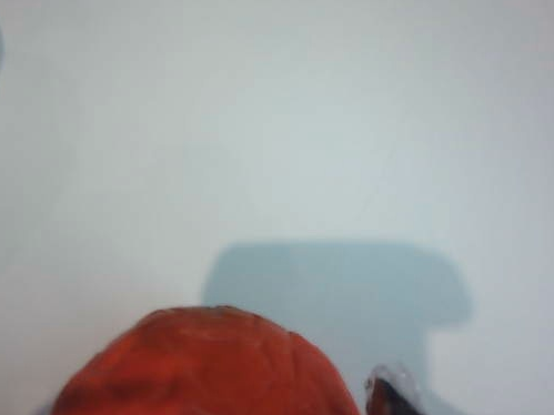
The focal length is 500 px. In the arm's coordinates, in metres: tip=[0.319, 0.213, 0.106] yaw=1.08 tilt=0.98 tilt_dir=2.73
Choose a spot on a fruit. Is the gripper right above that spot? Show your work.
Fruit: pixel (209, 387)
Spot straight below the gripper: (177, 388)
Gap right in the image ≈ 0.006 m
Gap up in the image ≈ 0.001 m
Image right, in the arm's axes = (cos(yaw), sin(yaw)) = (cos(1.08), sin(1.08)) = (0.471, 0.882)
Image up, in the arm's axes = (-sin(yaw), cos(yaw)) = (-0.882, 0.471)
Move = gap right × image right + gap up × image up = 0.006 × (0.471, 0.882) + 0.001 × (-0.882, 0.471) = (0.002, 0.006) m
New position = tip + move = (0.319, 0.213) + (0.002, 0.006) = (0.321, 0.219) m
Length of the move = √(0.002² + 0.006²) = 0.006 m
Lined up (within 0.02 m)? 0.006 < 0.02, so yes
